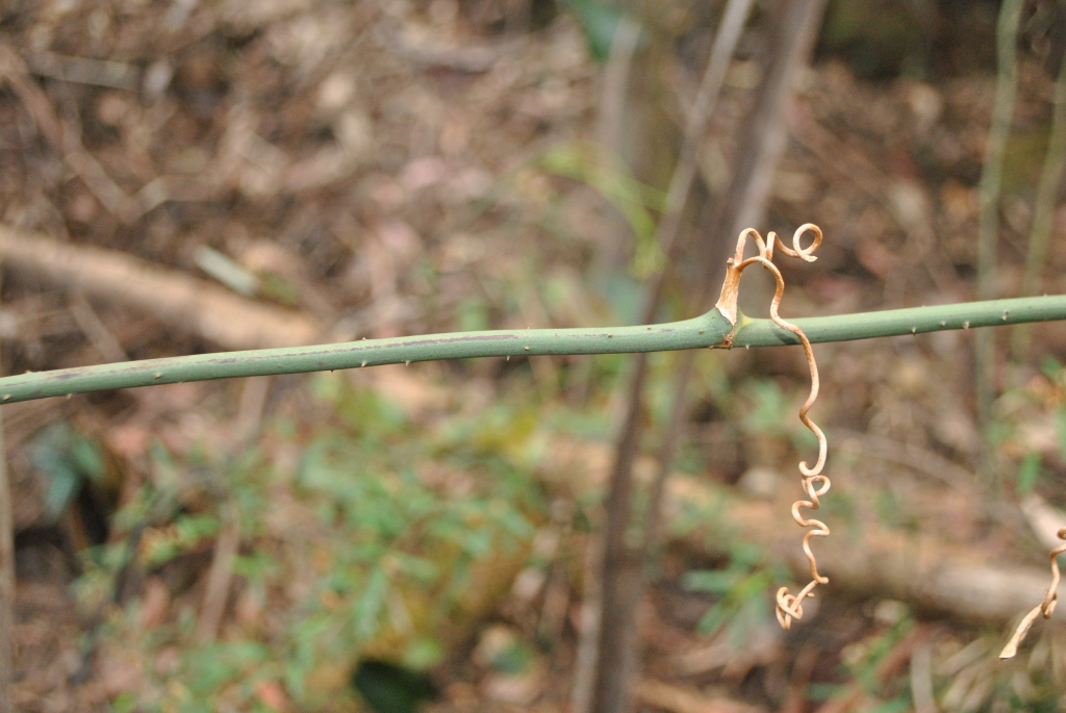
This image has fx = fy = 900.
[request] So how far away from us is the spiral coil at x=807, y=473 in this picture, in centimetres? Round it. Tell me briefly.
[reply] Around 19 cm.
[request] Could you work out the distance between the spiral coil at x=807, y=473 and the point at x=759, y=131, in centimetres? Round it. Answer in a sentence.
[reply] The distance is about 13 cm.
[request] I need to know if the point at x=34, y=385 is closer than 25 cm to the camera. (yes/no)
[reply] yes
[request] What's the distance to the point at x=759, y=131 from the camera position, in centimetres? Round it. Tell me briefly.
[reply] Around 27 cm.
